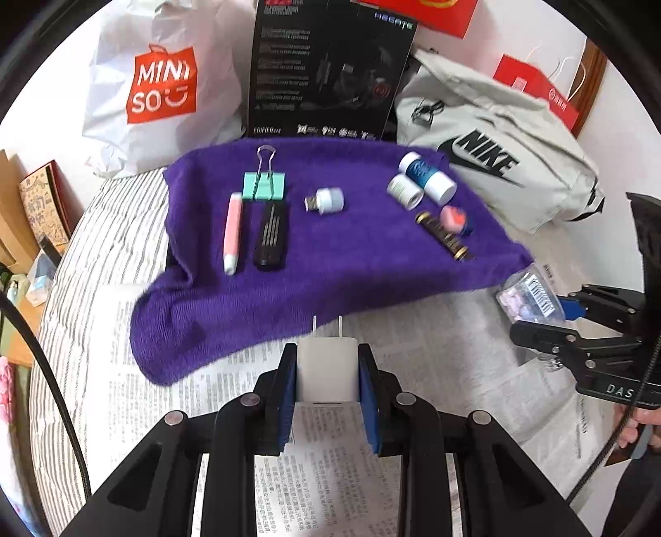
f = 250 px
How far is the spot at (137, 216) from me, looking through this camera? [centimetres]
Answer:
Somewhere near 21.3 cm.
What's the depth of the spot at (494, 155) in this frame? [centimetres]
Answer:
27.1 cm from the camera.
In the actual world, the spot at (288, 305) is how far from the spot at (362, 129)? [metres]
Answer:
About 0.326 m apart.
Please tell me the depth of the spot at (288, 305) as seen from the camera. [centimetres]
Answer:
It's about 15.3 cm away.
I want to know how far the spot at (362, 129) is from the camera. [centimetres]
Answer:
33.8 cm.
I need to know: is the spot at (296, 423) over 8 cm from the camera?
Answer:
yes
